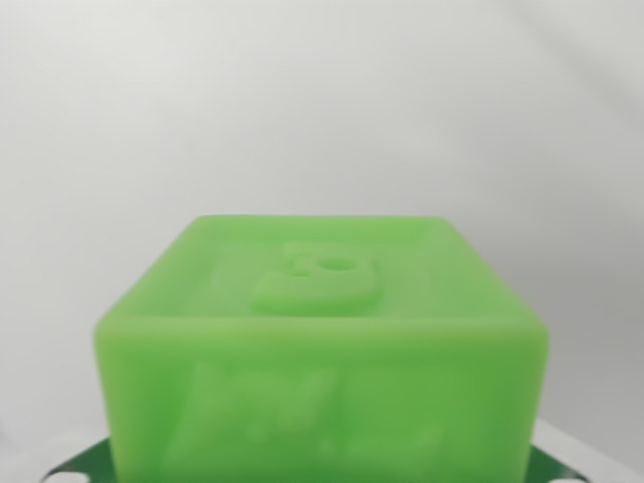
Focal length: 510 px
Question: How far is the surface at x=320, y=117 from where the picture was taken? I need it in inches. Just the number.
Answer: 9.7

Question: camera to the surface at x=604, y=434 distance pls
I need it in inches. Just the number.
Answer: 11.6

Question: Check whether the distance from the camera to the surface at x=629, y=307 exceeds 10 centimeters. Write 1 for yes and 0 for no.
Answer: 1

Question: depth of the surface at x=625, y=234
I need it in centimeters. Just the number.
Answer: 26.2

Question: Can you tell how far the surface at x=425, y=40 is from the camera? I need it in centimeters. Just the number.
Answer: 23.6

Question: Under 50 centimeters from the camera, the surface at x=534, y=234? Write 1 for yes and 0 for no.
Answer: 1

